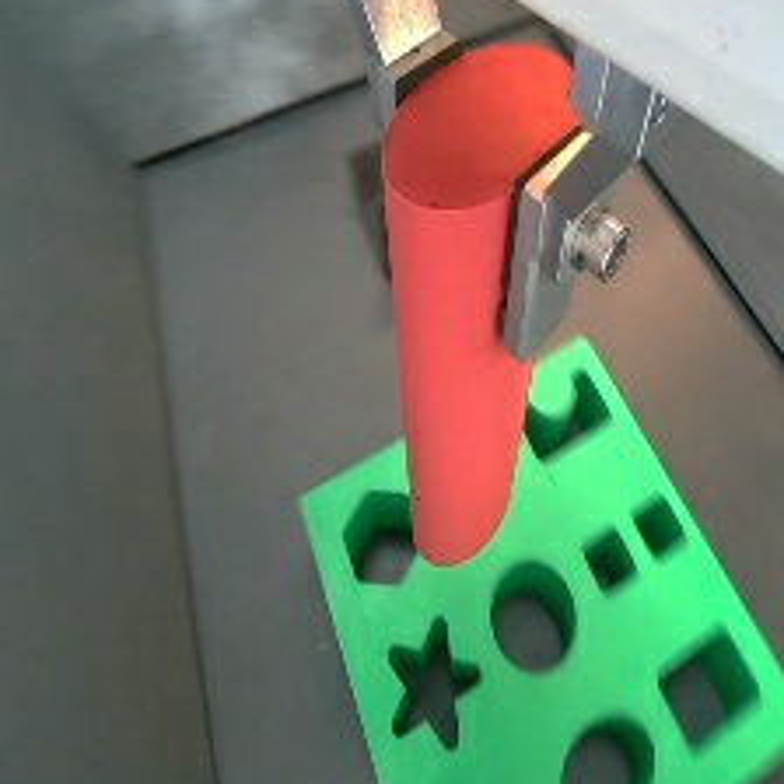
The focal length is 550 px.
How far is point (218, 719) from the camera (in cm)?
35.9
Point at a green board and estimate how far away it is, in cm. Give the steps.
Position in the image: (656, 666)
Edges: (368, 736), (705, 543)
Apparent size = √((705 − 368)² + (736 − 543)²) = 388 px
True size ≈ 22.7 cm
Depth = focal length × true size / apparent size = 550 × 22.7 / 388 = 32.2 cm
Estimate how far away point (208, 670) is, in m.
0.373
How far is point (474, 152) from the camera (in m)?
0.125
